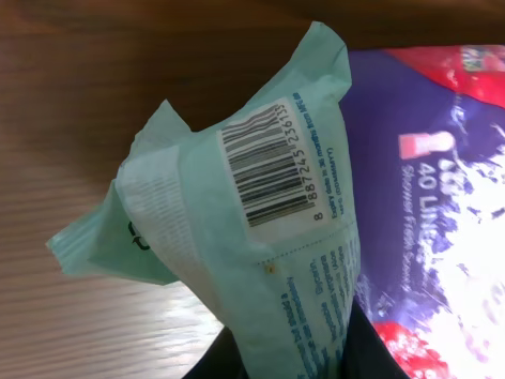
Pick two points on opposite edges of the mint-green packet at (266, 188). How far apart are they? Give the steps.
Actual span ~ 5.8 cm
Edges: (200, 299), (346, 54)
Span in the image = sqrt((346 - 200)**2 + (299 - 54)**2) = 285 px
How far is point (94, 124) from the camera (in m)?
0.123
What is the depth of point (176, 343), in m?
0.147
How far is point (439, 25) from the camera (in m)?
0.149
